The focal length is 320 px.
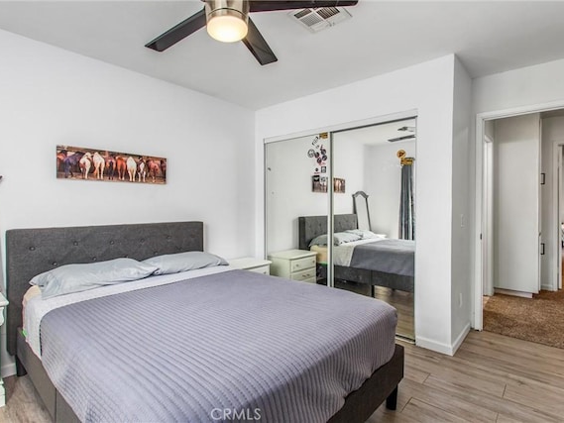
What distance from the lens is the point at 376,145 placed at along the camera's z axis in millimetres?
3268

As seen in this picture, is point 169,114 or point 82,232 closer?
point 82,232

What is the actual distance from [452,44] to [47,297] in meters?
3.43

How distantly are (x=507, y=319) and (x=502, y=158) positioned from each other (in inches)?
86.7

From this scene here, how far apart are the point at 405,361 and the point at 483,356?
2.22 feet

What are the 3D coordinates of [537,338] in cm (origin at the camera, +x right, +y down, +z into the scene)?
(236, 117, 302)

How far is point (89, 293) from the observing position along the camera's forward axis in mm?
2091

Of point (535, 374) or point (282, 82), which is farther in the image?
point (282, 82)

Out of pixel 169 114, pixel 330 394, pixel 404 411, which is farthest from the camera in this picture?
pixel 169 114

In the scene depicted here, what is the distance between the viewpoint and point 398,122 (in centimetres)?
303

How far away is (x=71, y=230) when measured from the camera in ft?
8.13

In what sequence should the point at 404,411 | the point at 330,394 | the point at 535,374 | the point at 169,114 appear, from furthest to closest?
the point at 169,114
the point at 535,374
the point at 404,411
the point at 330,394

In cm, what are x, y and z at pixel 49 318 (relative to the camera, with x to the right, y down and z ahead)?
(-130, 60, 171)

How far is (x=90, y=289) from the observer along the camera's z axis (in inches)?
85.1

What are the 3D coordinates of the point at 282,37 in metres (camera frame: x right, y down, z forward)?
(0.00, -1.31, 2.38)

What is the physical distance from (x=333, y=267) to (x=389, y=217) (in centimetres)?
85

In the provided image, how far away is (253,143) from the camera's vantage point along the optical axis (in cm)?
422

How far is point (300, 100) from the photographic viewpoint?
3.75 metres

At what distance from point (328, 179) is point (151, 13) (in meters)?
2.24

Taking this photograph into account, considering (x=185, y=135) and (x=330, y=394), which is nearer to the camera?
(x=330, y=394)

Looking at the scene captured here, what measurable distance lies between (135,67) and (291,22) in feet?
5.18

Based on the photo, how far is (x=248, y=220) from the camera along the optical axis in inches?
163

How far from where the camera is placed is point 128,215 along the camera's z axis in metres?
2.92
